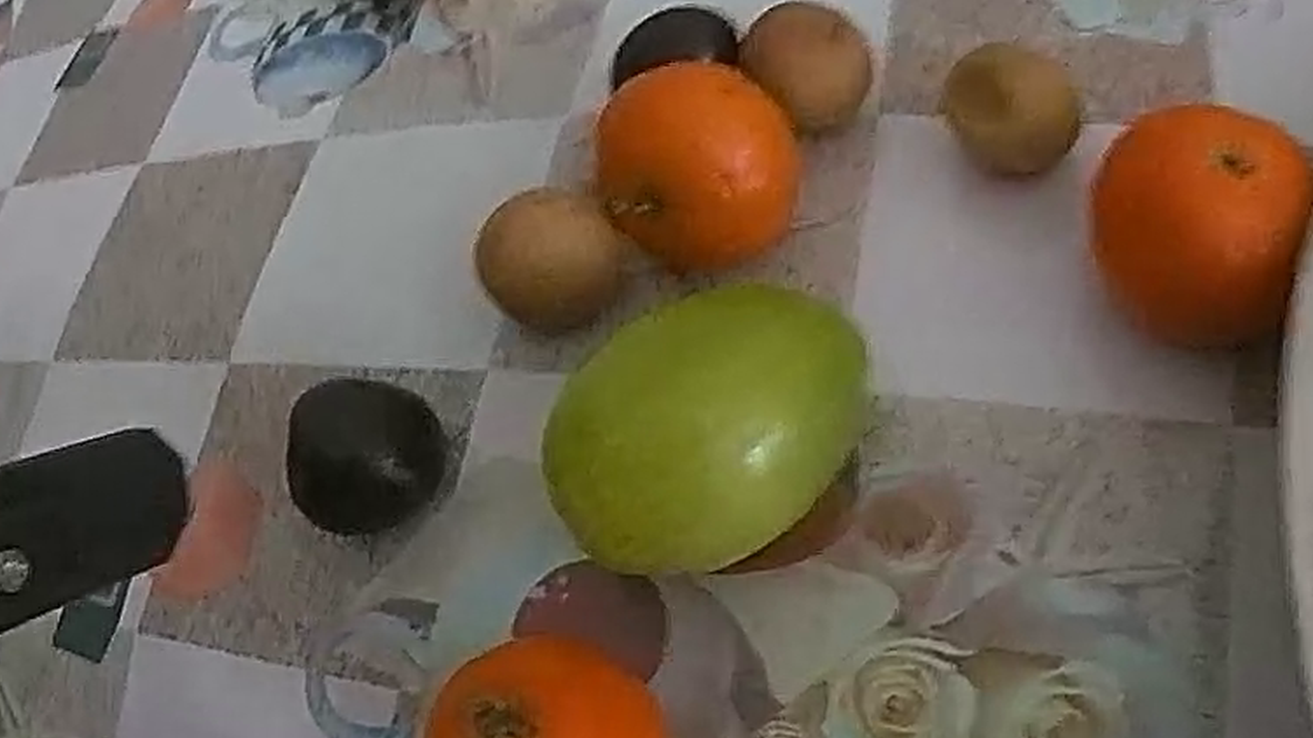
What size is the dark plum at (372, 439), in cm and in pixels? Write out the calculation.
Actual size ≈ 2.8 cm
Edge pixels: (372, 380), (372, 539)
Size in pixels = 539 − 380 = 159 px
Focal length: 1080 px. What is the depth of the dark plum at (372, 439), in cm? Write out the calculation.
Depth = focal length × actual size / size in pixels = 1080 × 2.8 / 159 = 19.0 cm
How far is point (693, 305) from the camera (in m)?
0.157
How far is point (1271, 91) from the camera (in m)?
0.183
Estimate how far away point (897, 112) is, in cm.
19.8
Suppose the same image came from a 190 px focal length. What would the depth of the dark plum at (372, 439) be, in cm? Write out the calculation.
Depth = focal length × actual size / size in pixels = 190 × 2.8 / 159 = 3.3 cm
